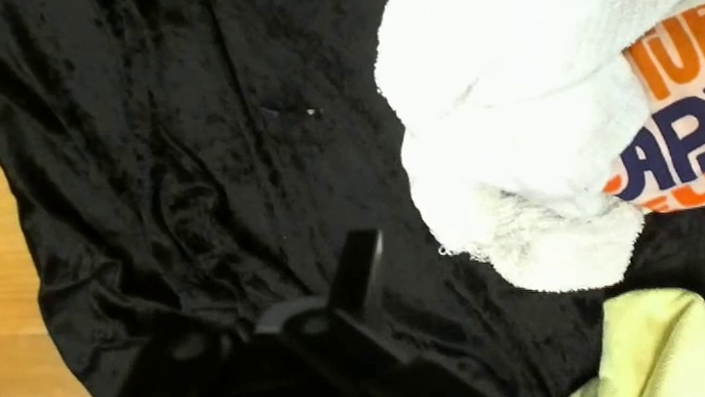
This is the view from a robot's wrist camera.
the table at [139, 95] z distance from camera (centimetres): 51.4
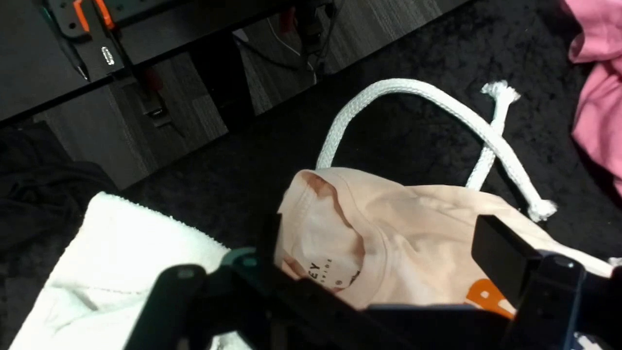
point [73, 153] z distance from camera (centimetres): 120.1
